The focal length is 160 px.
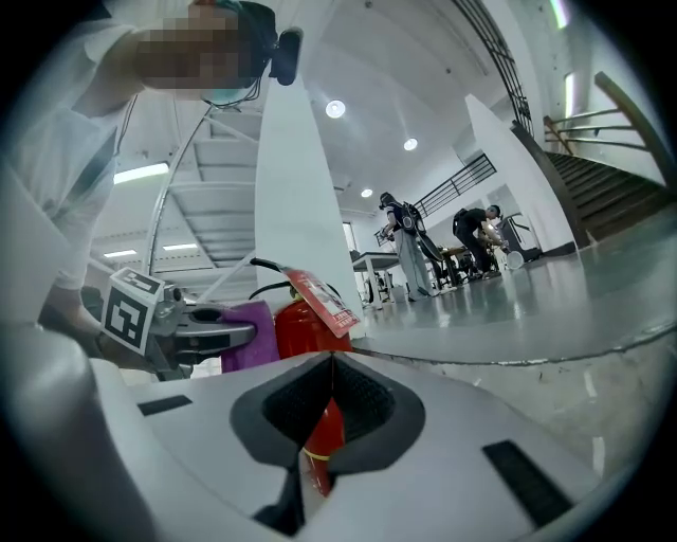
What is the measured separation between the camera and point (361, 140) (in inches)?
168.84

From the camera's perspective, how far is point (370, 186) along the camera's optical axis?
6410 mm

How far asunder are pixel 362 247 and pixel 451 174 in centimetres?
464.8

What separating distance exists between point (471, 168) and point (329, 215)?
6448 mm

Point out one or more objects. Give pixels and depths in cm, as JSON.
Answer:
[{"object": "cloth", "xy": [266, 341], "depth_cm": 20.2}, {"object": "extinguisher", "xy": [300, 328], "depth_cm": 21.9}]

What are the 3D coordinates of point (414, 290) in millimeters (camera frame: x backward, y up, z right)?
(-1791, -211, 931)

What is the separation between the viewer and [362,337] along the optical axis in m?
0.395

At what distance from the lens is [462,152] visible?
12.461ft

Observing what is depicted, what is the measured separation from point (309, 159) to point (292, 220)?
0.295 metres

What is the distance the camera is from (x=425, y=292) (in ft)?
5.582

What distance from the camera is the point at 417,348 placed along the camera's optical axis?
0.221m

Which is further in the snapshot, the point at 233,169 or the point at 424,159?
the point at 424,159

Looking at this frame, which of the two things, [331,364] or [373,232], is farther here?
[373,232]

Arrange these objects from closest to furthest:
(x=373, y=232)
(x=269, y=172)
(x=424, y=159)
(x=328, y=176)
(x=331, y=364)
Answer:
(x=331, y=364)
(x=269, y=172)
(x=328, y=176)
(x=424, y=159)
(x=373, y=232)

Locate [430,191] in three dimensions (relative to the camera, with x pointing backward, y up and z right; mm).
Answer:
(-5209, 3134, 3588)

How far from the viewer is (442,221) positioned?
16.378 ft

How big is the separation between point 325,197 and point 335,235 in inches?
5.50

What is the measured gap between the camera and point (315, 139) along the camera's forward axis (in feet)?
1.851
